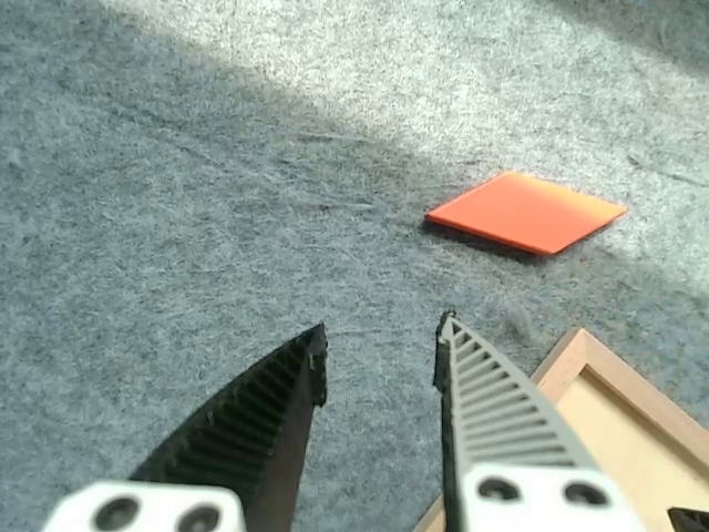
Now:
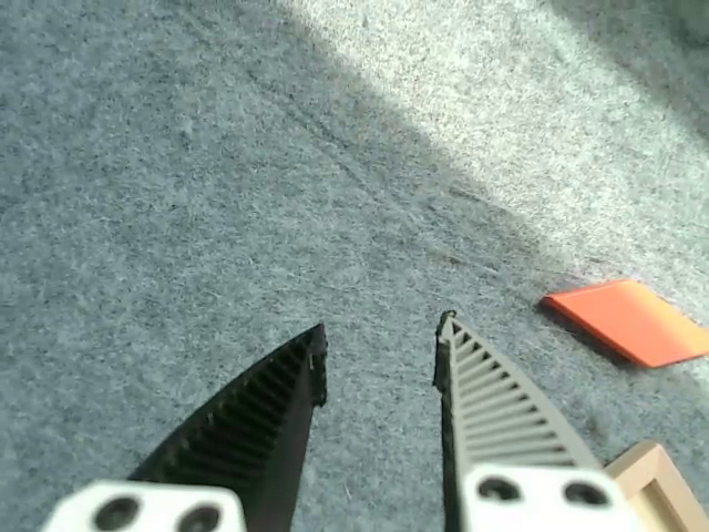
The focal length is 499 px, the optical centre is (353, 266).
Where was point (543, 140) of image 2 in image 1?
[381, 57]
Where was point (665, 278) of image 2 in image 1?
[549, 159]
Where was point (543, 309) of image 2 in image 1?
[429, 229]
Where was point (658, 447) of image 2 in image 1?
[582, 331]
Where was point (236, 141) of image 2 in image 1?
[67, 156]
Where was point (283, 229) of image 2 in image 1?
[141, 229]
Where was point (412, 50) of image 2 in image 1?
[219, 8]
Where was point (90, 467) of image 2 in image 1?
[25, 509]
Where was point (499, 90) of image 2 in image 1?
[320, 20]
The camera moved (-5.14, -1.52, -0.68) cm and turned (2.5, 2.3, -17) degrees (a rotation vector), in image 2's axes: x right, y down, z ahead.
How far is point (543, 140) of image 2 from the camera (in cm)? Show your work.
Same point in image 1: (381, 57)
Lens distortion: small
Corrected for the turn = (381, 57) rotated by (-2.5, -2.3, 17) degrees = (416, 97)
Shift in x = 416 - 543 = -127 px
Pixels from centre = 416 - 353 = 63 px
Depth = (focal length · move right - pixels from centre · move ahead) / shift = (499 · (-5.14) - 63 · (-0.68)) / (-127) = (-2564.86 - (-42.84)) / (-127) = -2522.02 / (-127) = 19.9 cm
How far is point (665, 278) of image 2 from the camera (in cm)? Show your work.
Same point in image 1: (549, 159)
Lens distortion: small
Corrected for the turn = (549, 159) rotated by (-2.5, -2.3, 17) degrees = (544, 240)
Shift in x = 544 - 665 = -121 px
Pixels from centre = 544 - 353 = 191 px
Depth = (focal length · move right - pixels from centre · move ahead) / shift = (499 · (-5.14) - 191 · (-0.68)) / (-121) = (-2564.86 - (-129.88)) / (-121) = -2434.98 / (-121) = 20.1 cm
